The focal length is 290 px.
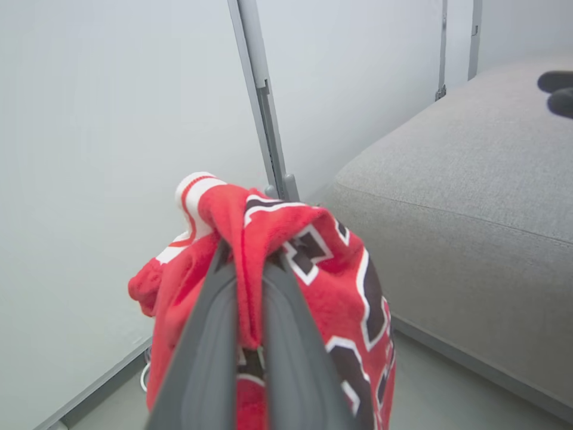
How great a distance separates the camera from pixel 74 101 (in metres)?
0.421

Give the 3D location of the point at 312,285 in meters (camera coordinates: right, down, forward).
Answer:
(0.008, 0.022, 0.092)

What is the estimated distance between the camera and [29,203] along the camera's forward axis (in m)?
0.410

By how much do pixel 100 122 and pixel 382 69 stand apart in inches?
37.38

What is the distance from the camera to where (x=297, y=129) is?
0.816m

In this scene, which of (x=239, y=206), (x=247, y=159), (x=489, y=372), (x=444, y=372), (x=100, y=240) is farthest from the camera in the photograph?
(x=247, y=159)

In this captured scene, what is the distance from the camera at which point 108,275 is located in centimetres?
53.1

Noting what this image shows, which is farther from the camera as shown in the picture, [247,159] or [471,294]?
[247,159]

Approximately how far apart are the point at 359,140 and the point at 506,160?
0.661 metres

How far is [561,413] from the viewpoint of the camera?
0.414 metres

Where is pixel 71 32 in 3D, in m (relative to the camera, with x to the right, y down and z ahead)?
(-0.324, -0.278, 0.393)

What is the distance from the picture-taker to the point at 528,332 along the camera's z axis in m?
0.376

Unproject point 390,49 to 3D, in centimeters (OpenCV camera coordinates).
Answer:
(37.0, -59.1, 104.9)

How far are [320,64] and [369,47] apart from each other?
0.257m

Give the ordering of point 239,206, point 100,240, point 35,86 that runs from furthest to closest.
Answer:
point 100,240, point 35,86, point 239,206

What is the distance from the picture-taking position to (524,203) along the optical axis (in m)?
0.373

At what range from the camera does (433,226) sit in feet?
1.381

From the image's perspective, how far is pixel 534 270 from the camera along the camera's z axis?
0.348 m

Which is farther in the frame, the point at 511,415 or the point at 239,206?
the point at 511,415

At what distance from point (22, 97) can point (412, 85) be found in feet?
4.296

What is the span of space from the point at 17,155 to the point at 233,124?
406mm

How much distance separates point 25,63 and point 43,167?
0.152 m

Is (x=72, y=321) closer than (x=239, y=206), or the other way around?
(x=239, y=206)
